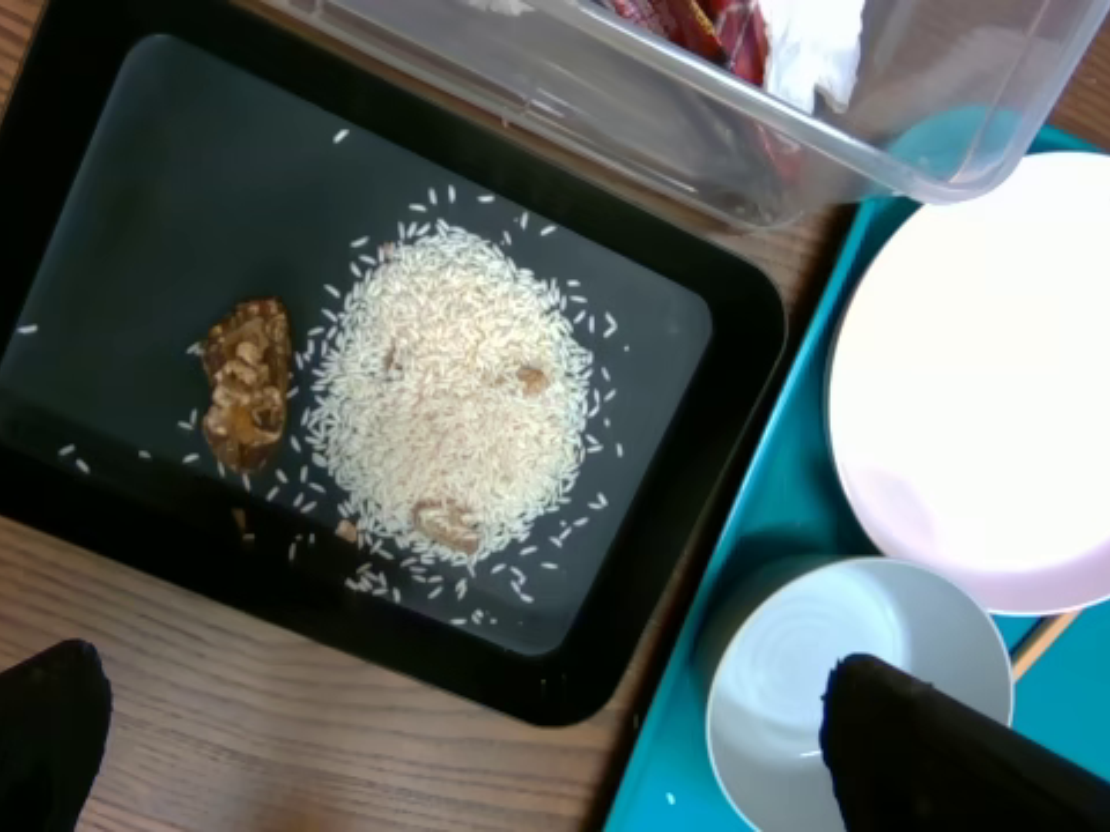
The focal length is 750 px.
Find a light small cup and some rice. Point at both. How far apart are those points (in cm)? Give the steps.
Light small cup: at (819, 611), depth ≈ 31.6 cm
Rice: at (449, 322), depth ≈ 29.0 cm
Offset across the image ≈ 19.5 cm
Depth offset = 31.6 − 29.0 = 2.6 cm
Straight-line distance = √(offset across the image² + depth offset²) = √(19.5² + 2.6²) = 19.7 cm
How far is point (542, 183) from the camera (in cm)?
28.4
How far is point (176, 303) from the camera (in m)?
0.283
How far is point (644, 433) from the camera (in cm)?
30.6
